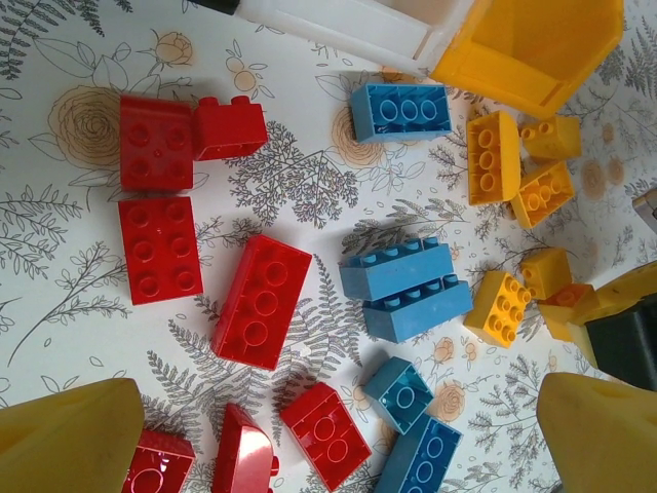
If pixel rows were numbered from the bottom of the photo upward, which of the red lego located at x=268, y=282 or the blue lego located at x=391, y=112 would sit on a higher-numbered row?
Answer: The blue lego
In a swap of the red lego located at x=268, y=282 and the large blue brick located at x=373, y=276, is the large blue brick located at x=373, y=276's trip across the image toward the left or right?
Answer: Left
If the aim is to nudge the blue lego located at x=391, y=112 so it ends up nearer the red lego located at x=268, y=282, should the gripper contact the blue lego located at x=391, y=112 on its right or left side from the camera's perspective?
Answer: Right
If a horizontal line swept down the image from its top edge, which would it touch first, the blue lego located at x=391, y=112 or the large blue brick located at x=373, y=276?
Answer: The blue lego
